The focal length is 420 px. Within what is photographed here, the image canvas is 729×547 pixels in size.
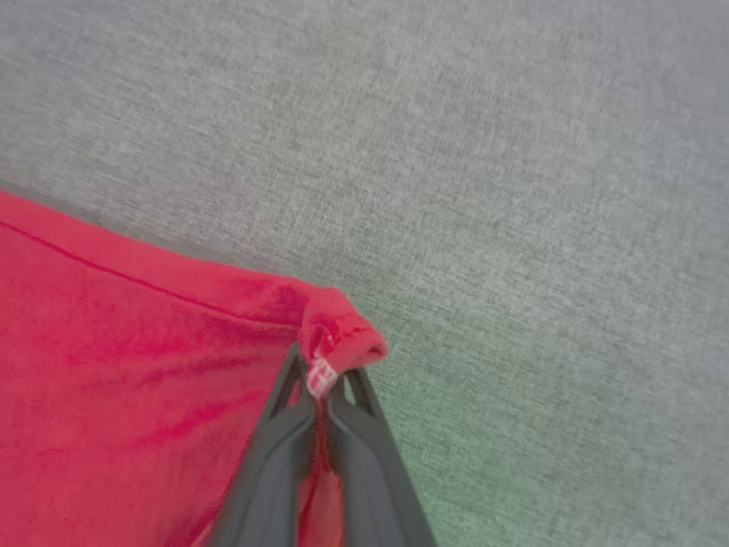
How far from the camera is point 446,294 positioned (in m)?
0.14

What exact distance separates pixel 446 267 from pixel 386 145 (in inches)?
1.75

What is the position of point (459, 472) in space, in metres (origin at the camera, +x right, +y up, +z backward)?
(0.027, -0.058, -0.128)

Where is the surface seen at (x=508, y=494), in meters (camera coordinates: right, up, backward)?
(0.042, -0.065, -0.129)

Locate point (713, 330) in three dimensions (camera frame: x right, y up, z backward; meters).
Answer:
(0.115, -0.019, -0.153)

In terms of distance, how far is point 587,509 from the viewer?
13.3cm

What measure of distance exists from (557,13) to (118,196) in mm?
174

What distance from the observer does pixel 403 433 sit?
126 millimetres

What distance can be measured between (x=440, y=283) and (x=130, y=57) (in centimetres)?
12.5

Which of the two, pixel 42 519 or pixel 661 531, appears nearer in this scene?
pixel 42 519

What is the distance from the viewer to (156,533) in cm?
10.0

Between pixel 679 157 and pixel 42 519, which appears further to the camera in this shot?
pixel 679 157

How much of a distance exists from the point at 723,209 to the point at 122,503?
0.22 metres

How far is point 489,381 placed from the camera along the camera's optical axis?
0.440ft

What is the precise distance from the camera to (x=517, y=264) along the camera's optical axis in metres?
0.14

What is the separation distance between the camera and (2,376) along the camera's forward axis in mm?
99

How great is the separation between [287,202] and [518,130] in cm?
8.5

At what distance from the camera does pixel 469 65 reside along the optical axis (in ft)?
0.51

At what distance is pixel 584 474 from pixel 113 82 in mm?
191

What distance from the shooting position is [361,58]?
148 millimetres
